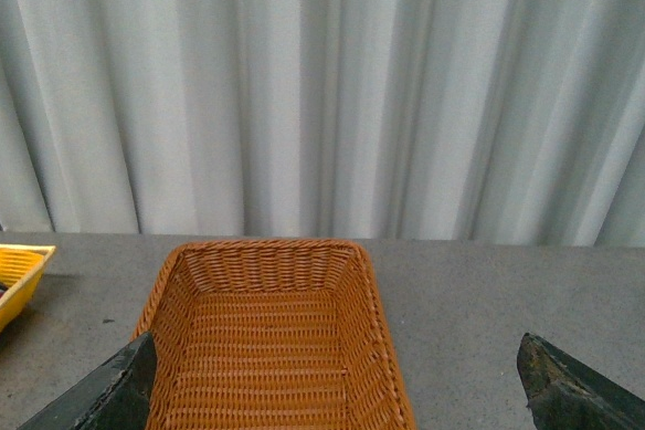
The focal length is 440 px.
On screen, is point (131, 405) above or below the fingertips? below
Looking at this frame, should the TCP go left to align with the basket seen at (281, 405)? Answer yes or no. yes
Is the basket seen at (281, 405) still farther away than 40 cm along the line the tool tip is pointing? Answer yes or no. no
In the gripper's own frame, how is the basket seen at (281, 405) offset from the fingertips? left: 1.9 cm; down: 26.4 cm; forward: 20.4 cm
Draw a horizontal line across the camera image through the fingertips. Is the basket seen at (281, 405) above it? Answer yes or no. no
